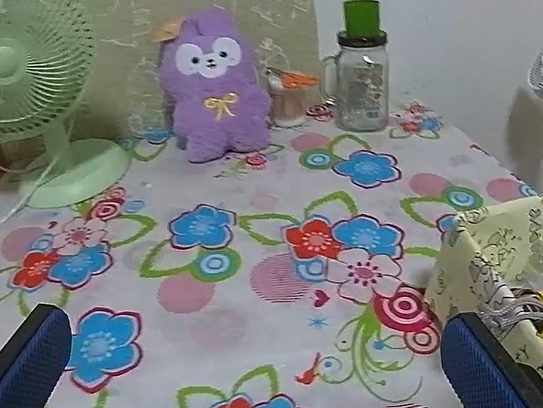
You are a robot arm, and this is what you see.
### 30 cm of clearance, enough for the purple plush toy at (205,68)? Reply YES or NO.
YES.

### What's the length of the vector from the green desk fan at (8,38) to the purple plush toy at (205,68)?
27.3 cm.

